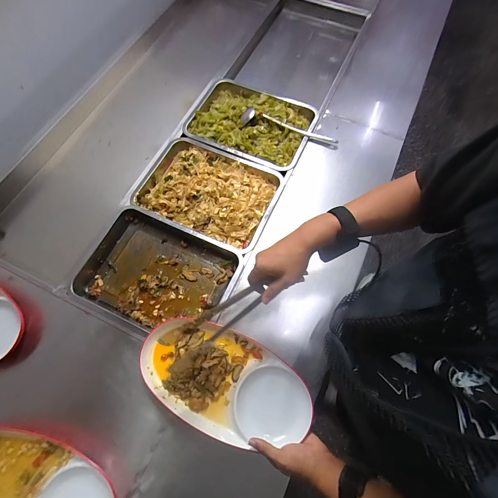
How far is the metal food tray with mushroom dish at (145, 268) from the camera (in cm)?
66.3
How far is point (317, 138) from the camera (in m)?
0.781
